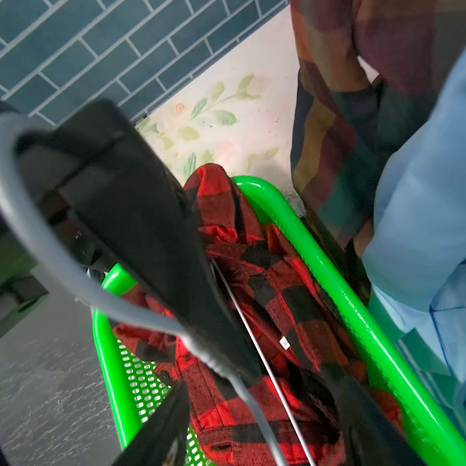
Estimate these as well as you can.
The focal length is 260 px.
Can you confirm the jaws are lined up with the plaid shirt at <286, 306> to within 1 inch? No
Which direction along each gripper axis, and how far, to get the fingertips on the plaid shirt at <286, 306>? Right 2.3 cm / down 5.9 cm / forward 11.4 cm
